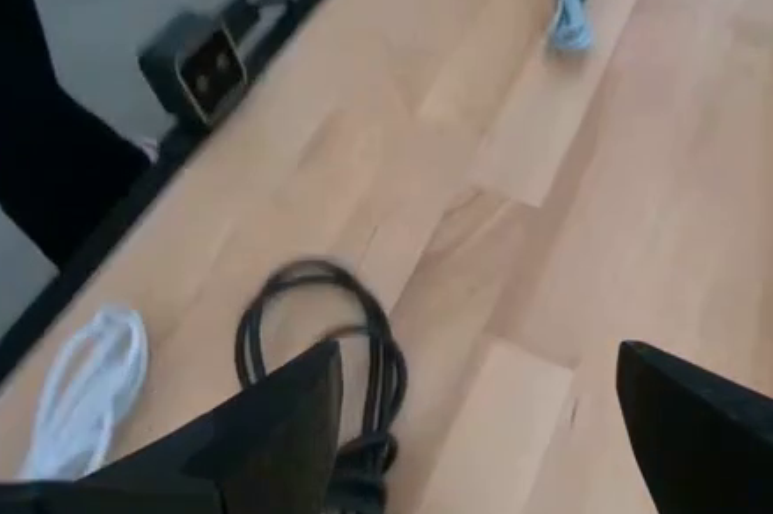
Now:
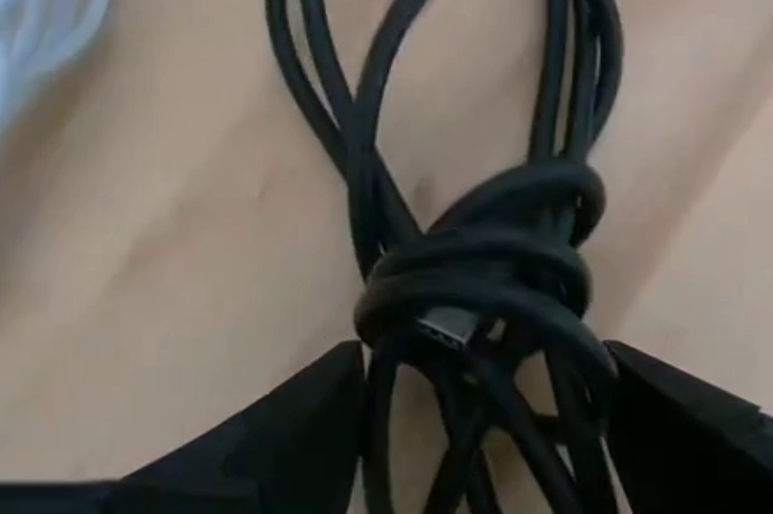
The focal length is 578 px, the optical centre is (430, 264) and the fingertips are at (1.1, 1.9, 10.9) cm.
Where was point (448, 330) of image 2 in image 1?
out of view
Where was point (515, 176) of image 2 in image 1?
[357, 442]
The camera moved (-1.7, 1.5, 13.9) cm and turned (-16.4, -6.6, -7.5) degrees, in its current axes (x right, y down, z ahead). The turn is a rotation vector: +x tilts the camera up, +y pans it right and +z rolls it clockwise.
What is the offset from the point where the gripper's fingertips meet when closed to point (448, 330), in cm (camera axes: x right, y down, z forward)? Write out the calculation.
Same point in image 1: out of view, so can't triangulate
Depth by eye ≈ 9.1 cm
Right of the camera = (x - centre x) · depth / focal length = (448 - 430) · 9.1 / 578 = 0.3 cm
Down from the camera = (y - centre y) · depth / focal length = (330 - 264) · 9.1 / 578 = 1.0 cm
Offset = (right, down, depth) - fingertips = (0.3, 1.0, 9.1) - (1.1, 1.9, 10.9) = (-0.8, -0.9, -1.8) cm
Between the fingers? maybe
